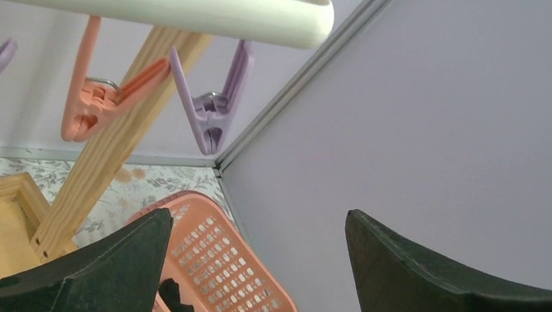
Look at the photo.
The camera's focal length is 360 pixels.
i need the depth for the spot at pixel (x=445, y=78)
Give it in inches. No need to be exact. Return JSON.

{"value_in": 25}

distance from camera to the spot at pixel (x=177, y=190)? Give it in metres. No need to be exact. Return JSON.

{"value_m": 0.79}

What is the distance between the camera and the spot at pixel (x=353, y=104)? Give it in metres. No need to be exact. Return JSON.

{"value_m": 0.75}

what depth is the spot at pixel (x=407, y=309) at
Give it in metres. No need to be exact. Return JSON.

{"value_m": 0.09}

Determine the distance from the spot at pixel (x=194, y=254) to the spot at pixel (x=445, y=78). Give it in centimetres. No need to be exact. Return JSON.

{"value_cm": 55}

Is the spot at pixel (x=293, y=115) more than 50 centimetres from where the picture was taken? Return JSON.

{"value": true}

